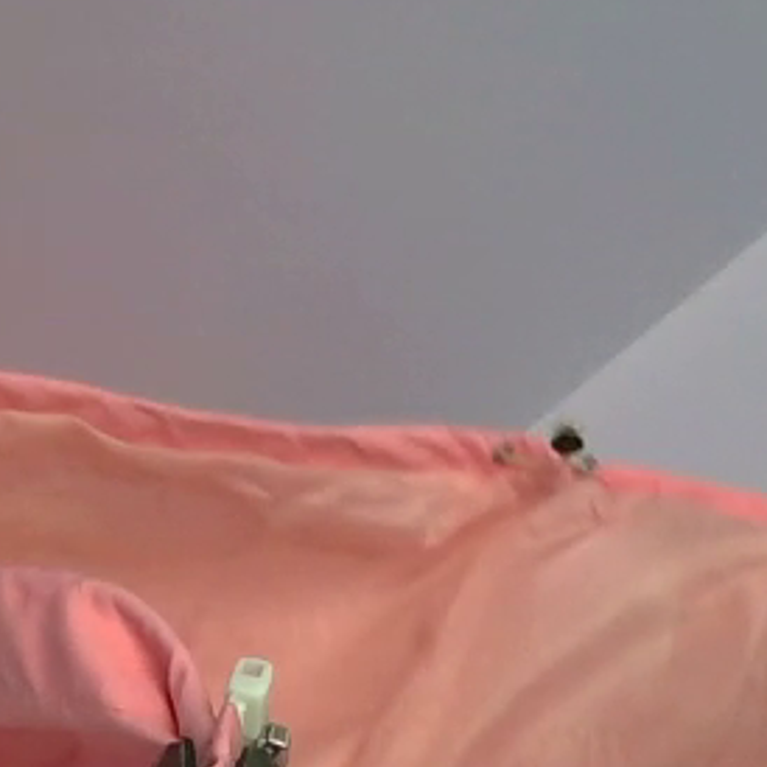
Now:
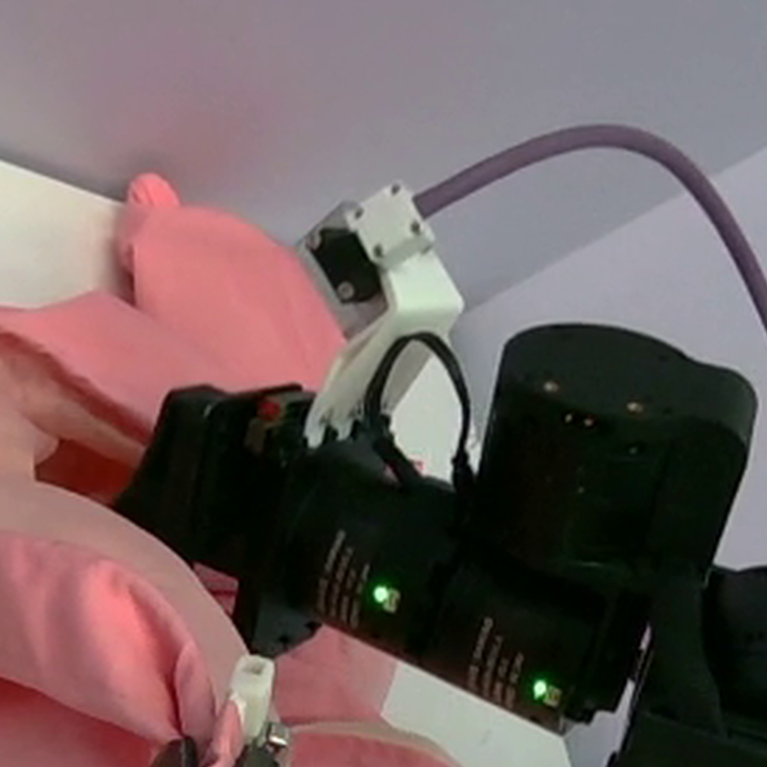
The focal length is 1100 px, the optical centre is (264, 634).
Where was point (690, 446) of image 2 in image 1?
moved
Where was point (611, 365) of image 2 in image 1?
moved
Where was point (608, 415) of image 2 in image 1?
moved
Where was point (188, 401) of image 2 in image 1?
moved
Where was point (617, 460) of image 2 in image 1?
moved
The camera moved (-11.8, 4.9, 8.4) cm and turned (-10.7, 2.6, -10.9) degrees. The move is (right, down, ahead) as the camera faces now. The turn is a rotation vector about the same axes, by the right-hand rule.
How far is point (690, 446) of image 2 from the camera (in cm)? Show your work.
Match in image 1: it moved, so can't triangulate
Depth by eye ≈ 28.4 cm
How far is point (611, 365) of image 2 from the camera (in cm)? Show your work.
Match in image 1: it moved, so can't triangulate
Depth by eye ≈ 29.9 cm
